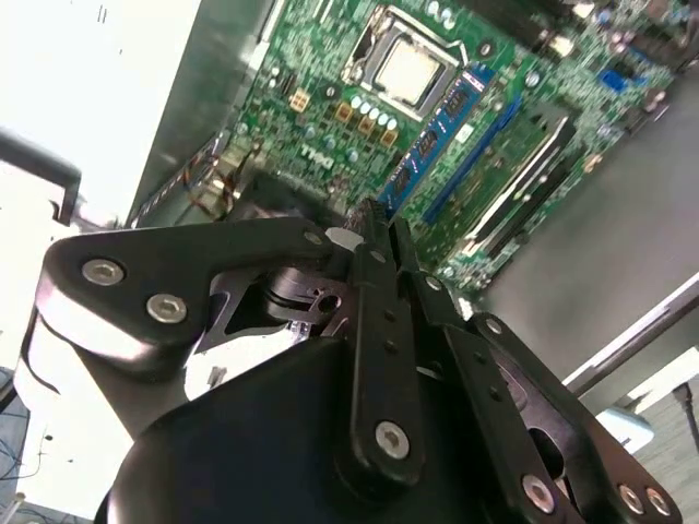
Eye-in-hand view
Query: Pixel (204,22) or pixel (367,73): which one is farther away from the camera?
Result: Pixel (367,73)
Query: What's the straight distance from pixel (311,167) over to pixel (367,73)? [mm]
Result: 80 millimeters
Query: Give me the direct distance from pixel (204,22) to pixel (558,150). [mm]
Result: 194 millimeters
Query: Would you say pixel (311,167) lies more than 170 millimeters from where the camera is?
Result: Yes
Query: Quick check: how far is pixel (631,42) from pixel (487,254)? [mm]
Result: 169 millimeters
Query: How far into the scene is pixel (558,150), counting from the camera? [mm]
Result: 244 millimeters
Query: What's the distance to pixel (631,42) from the camera position? [mm]
Result: 263 millimeters
Query: From the camera, how far is pixel (487,254)? [mm]
Result: 351 millimeters
